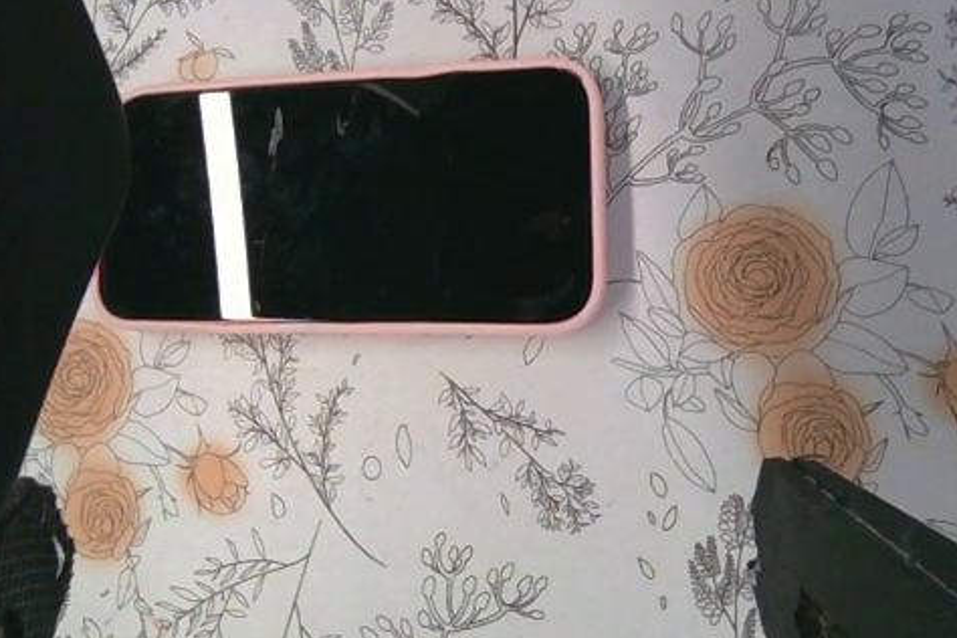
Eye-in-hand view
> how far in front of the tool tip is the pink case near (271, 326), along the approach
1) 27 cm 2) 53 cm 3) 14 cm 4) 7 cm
3) 14 cm
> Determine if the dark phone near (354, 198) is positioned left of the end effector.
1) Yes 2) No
1) Yes
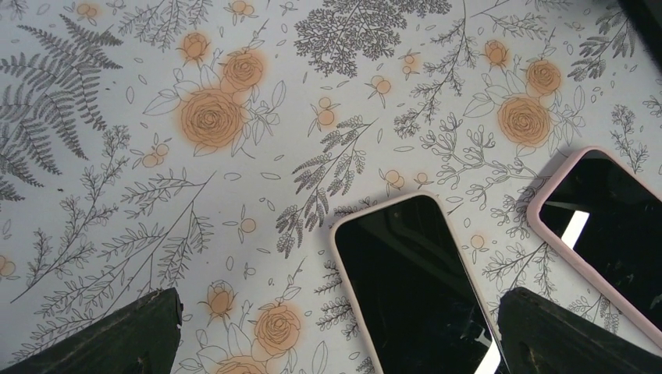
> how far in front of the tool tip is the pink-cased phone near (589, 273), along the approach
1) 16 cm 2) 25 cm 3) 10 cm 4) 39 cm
3) 10 cm
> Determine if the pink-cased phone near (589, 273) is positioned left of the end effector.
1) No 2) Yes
1) No
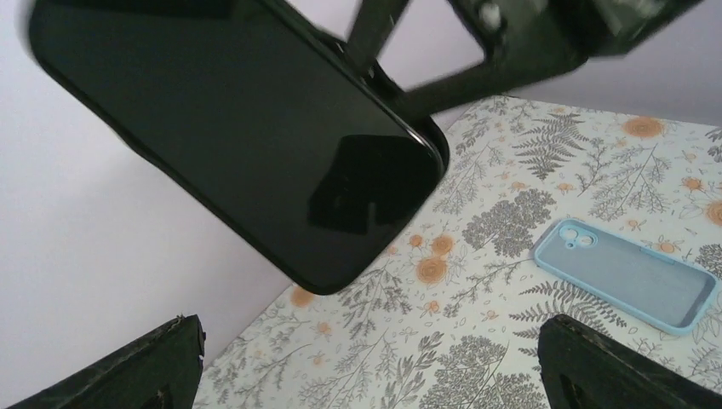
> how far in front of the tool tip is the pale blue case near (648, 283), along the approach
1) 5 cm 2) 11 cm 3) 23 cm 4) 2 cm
3) 23 cm
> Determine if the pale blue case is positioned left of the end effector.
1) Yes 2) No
2) No
